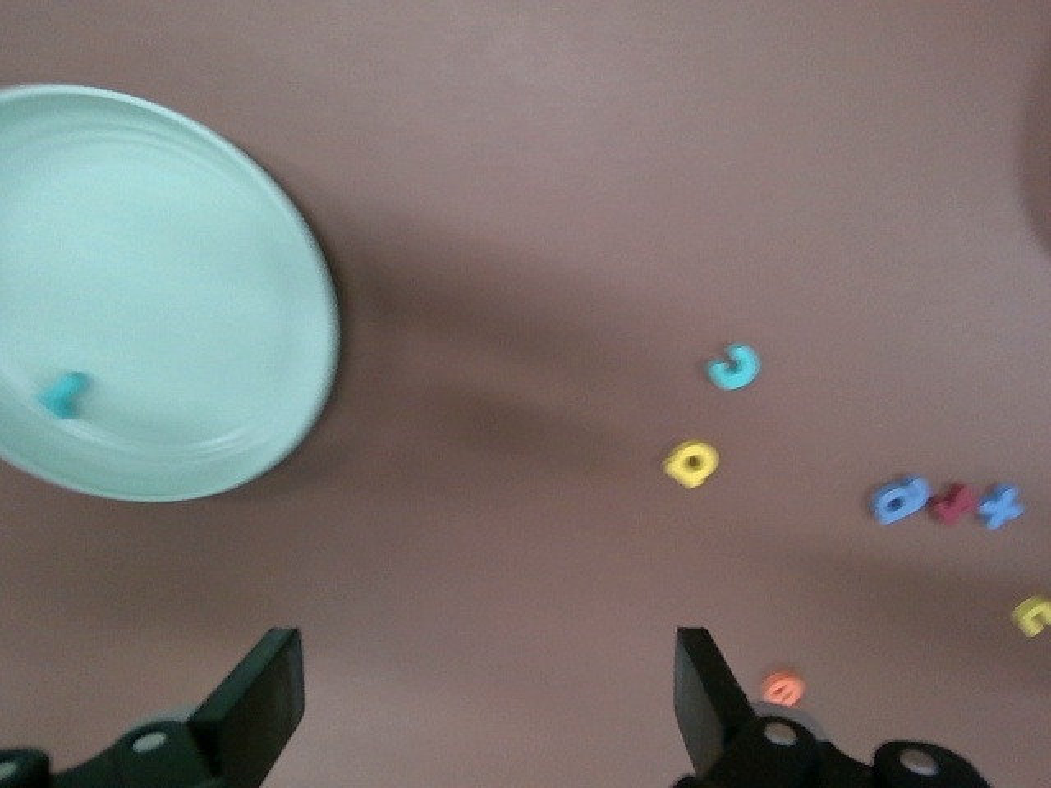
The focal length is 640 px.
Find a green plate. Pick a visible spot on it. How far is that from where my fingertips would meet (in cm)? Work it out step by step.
Where the fingertips would meet: pixel (490, 641), depth ≈ 16.4 cm
Green plate: pixel (166, 274), depth ≈ 31.0 cm
Ahead = object depth - fingertip depth = 31.0 - 16.4 = 14.6 cm
Right of the fingertips ≈ -16.8 cm
Down from the fingertips ≈ -12.4 cm
Total distance = √(ahead² + right² + down²) = √(14.6² + (-16.8)² + (-12.4)²) = 25.5 cm
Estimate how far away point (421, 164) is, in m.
0.308
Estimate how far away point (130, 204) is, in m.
0.297
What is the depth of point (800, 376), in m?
0.367
